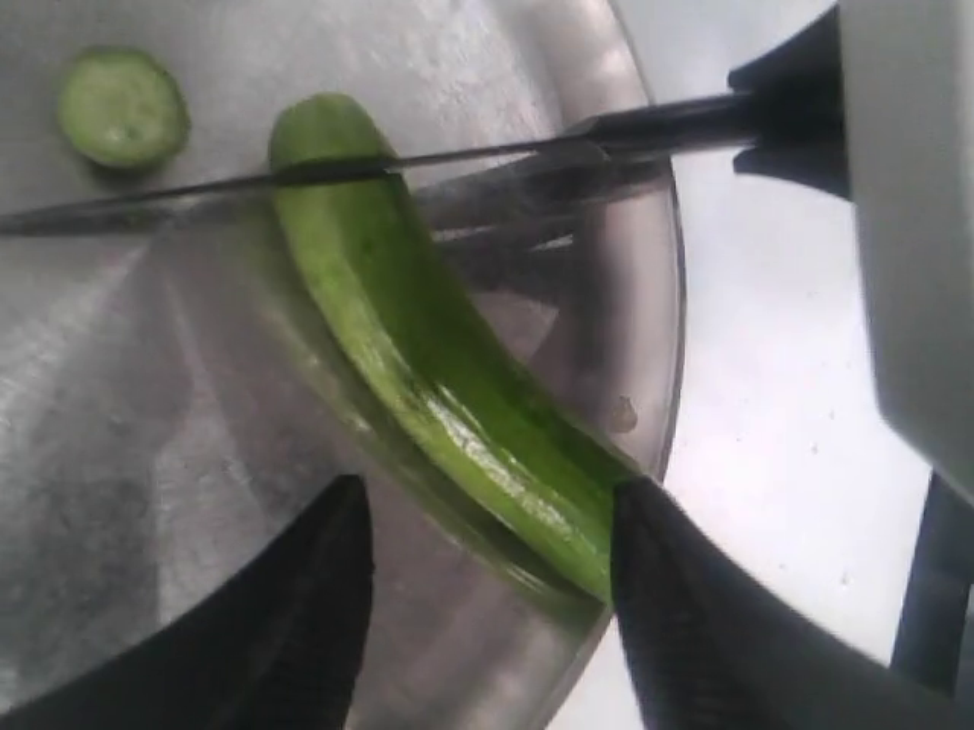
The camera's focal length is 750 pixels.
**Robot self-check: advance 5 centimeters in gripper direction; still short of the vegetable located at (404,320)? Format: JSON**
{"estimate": false}

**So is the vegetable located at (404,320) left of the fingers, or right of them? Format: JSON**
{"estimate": "left"}

